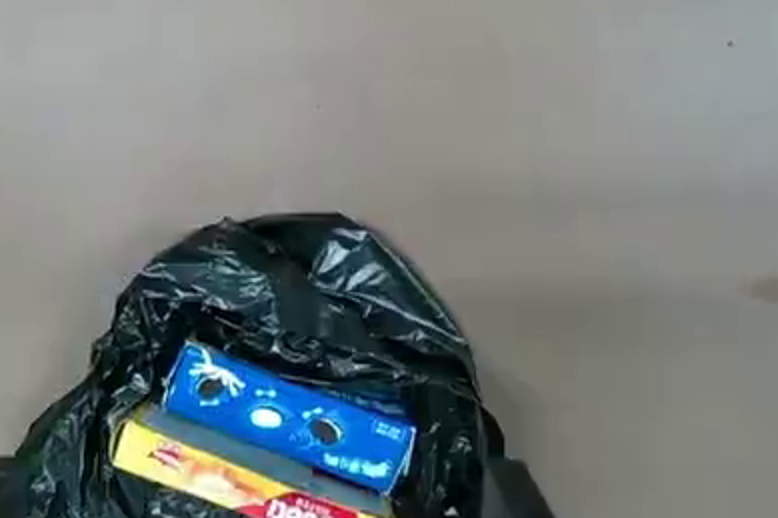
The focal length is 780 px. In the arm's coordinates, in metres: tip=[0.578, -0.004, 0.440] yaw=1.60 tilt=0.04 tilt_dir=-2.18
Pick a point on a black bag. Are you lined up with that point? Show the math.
Black bag: at (305, 295)
Going straight down, the gripper lands at: (317, 233)
Error right in the image ~ -0.006 m
Error up in the image ~ -0.032 m
Image right, in the arm's axes = (cos(yaw), sin(yaw)) = (cos(1.60), sin(1.60)) = (-0.029, 1.000)
Image up, in the arm's axes = (-sin(yaw), cos(yaw)) = (-1.000, -0.029)
Move = error right * image right + error up * image up = -0.006 * (-0.029, 1.000) + (-0.032) * (-1.000, -0.029) = (0.032, -0.005) m
New position = tip + move = (0.578, -0.004) + (0.032, -0.005) = (0.610, -0.009) m
Distance to move = sqrt(0.032**2 + (-0.005)**2) = 0.032 m
Lined up (within 0.02 m)? 0.032 >= 0.02, so no
